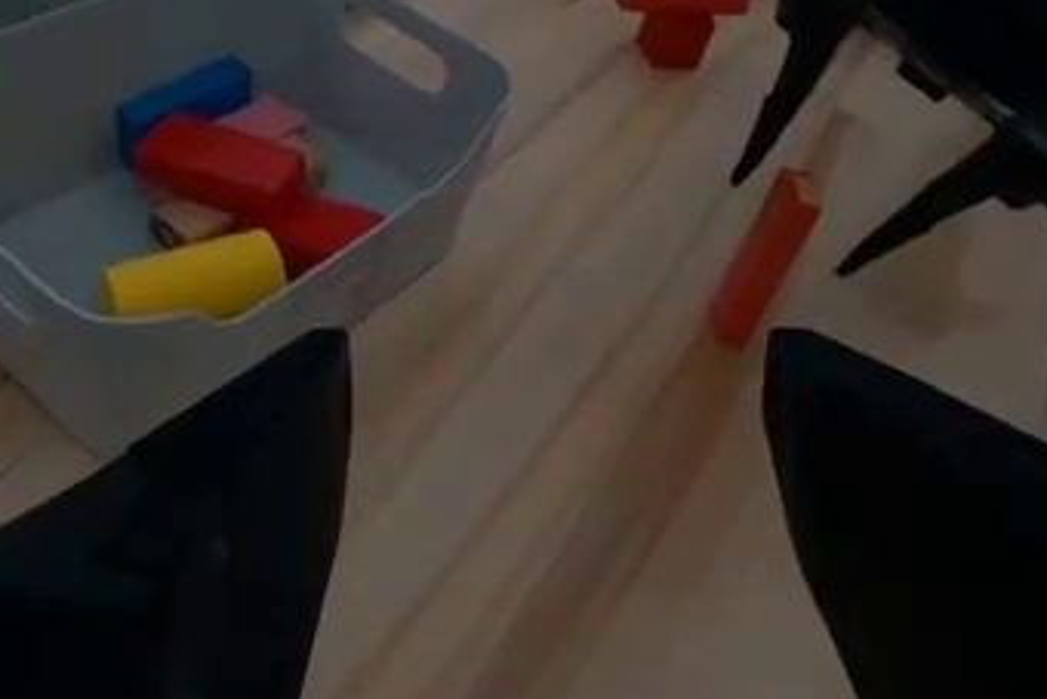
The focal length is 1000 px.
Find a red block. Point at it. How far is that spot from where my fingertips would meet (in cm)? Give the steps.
Where the fingertips would meet: pixel (567, 384), depth ≈ 11.0 cm
Red block: pixel (232, 170), depth ≈ 38.5 cm
Ahead = object depth − fingertip depth = 38.5 − 11.0 = 27.5 cm
Right of the fingertips ≈ -10.4 cm
Down from the fingertips ≈ -3.4 cm
Straight-line distance = √(ahead² + right² + down²) = √(27.5² + (-10.4)² + (-3.4)²) = 29.6 cm
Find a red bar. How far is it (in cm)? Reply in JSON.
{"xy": [786, 220], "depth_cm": 37.6}
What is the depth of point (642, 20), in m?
0.60
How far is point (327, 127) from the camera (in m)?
0.46
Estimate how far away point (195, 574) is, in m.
0.06
